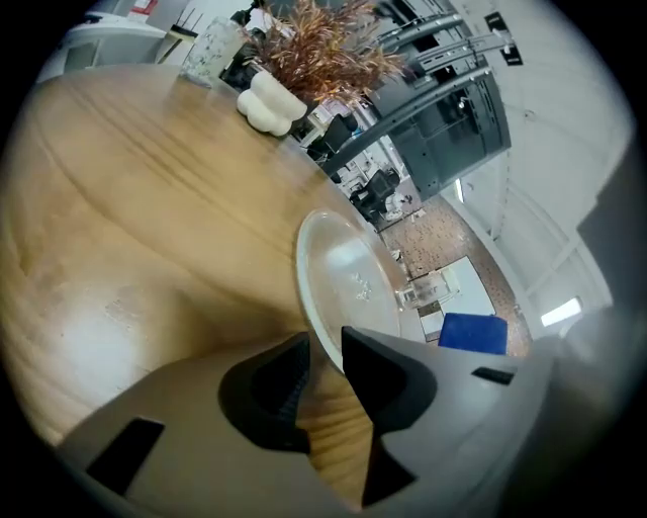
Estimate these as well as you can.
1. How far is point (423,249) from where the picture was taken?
12.4 feet
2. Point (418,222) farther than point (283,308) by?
13.0 feet
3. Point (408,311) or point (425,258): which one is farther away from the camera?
Point (425,258)
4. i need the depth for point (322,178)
1.1 feet
